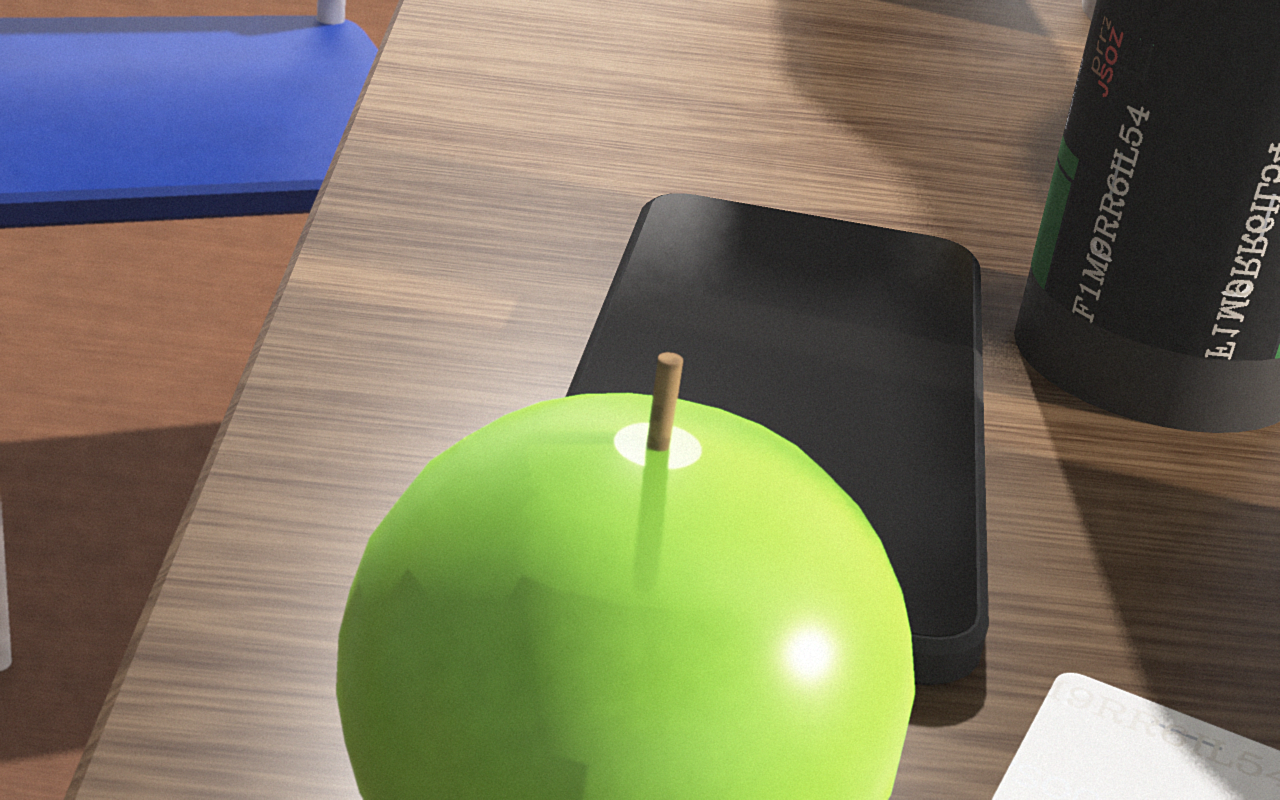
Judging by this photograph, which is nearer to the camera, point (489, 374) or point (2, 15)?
point (489, 374)

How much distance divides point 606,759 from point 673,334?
0.155 metres

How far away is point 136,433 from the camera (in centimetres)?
196.6

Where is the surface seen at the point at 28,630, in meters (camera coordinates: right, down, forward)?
(-0.561, 0.211, 1.654)

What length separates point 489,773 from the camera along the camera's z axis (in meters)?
0.171

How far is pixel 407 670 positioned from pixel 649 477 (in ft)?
0.100

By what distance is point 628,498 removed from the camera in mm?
177

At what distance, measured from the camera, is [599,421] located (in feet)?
0.620

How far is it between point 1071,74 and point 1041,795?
1.017 ft

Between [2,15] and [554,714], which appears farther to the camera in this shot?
[2,15]

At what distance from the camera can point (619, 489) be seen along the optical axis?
0.585 feet

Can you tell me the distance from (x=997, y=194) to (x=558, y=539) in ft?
0.866

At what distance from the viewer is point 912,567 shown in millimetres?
261

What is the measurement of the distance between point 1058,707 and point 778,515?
8.7 cm

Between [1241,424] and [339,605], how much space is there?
6.71 inches

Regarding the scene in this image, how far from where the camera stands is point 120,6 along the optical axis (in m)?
3.159

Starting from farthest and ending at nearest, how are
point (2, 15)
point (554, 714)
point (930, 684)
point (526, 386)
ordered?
1. point (2, 15)
2. point (526, 386)
3. point (930, 684)
4. point (554, 714)

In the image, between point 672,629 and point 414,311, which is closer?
point 672,629

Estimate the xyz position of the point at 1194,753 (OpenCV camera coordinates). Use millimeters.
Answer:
(75, 48, 244)

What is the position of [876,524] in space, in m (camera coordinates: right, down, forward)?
(0.035, 0.019, 0.270)

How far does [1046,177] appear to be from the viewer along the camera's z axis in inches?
16.85

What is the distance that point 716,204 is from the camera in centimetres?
36.9

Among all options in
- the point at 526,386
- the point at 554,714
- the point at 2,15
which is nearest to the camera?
the point at 554,714
